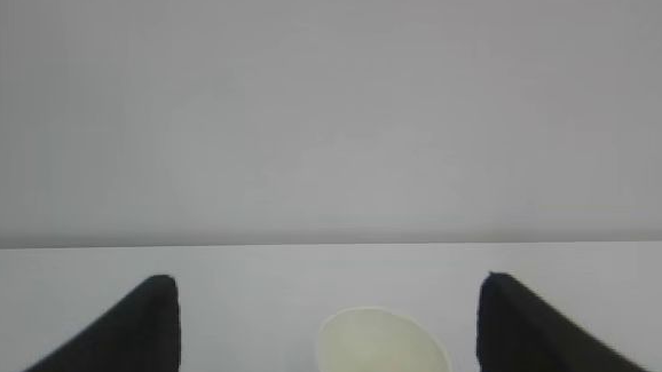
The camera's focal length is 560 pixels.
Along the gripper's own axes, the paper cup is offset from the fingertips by 4.6 cm to the right, 22.0 cm down and 23.9 cm forward.
